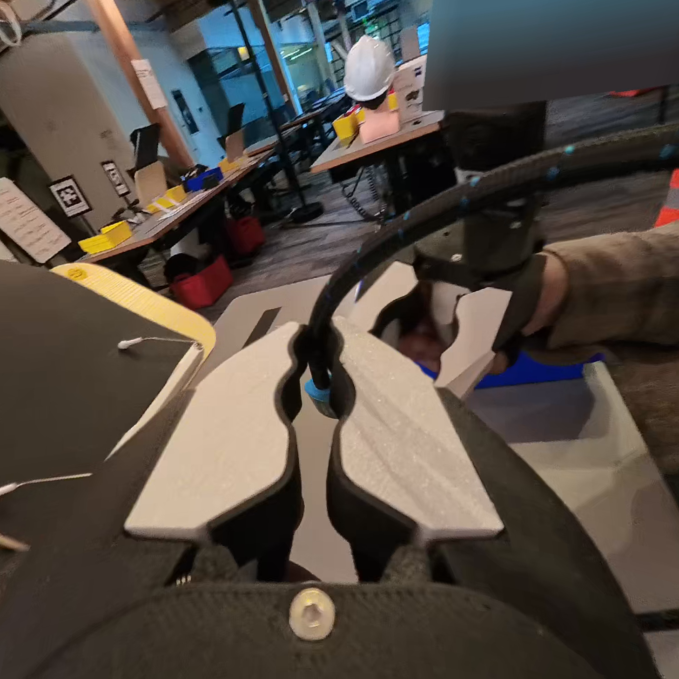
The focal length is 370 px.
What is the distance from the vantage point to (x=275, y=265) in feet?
10.695

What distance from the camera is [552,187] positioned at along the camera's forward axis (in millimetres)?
78

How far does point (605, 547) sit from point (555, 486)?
6.3 centimetres

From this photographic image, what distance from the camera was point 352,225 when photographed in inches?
135.46

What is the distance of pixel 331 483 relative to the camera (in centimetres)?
7.6

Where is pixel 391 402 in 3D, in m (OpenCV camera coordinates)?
(0.012, 0.015, 0.090)

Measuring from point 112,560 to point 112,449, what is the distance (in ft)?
1.210

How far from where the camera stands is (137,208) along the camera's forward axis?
2827mm

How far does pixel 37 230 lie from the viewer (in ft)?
4.884

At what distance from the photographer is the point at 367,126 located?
183.3 centimetres

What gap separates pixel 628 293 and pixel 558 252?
59 mm

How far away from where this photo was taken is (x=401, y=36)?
318.6cm

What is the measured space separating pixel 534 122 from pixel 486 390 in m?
0.381

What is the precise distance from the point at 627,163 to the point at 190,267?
10.683 ft

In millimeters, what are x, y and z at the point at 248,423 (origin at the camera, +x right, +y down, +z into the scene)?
(-21, 19, 81)

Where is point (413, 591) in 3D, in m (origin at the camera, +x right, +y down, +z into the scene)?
(0.010, 0.034, 0.051)

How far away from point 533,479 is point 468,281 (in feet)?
0.592

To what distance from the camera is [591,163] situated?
0.233 feet
